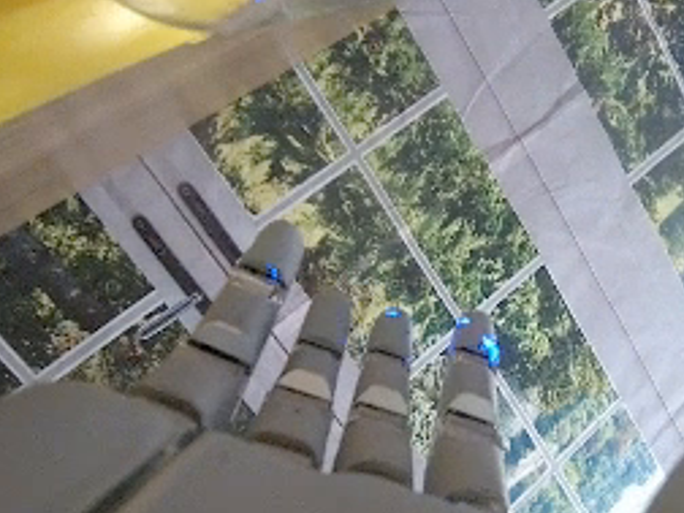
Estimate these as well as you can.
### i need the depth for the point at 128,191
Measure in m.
around 0.573 m

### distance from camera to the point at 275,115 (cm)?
around 60.0 cm

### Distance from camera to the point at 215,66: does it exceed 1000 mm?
no

